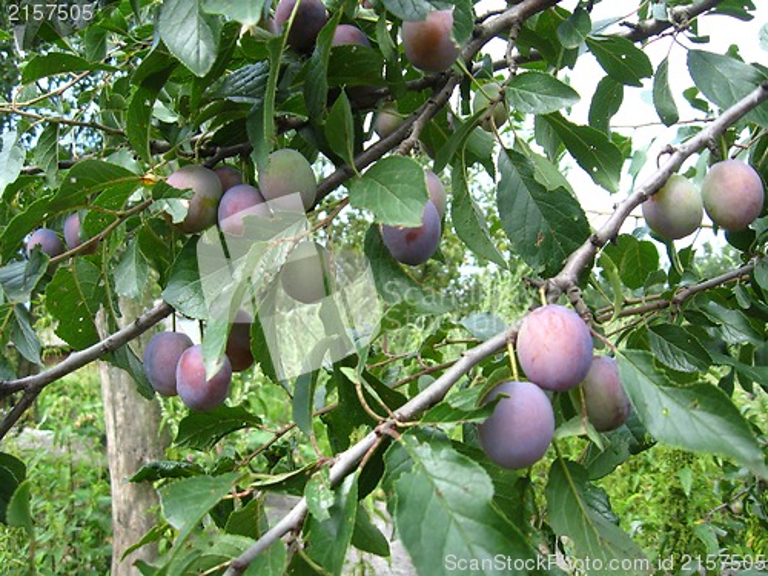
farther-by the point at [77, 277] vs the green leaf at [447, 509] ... 204mm
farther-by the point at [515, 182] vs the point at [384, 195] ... 107mm
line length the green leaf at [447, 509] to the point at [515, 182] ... 233mm
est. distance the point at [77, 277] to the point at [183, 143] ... 119mm
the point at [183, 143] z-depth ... 649mm
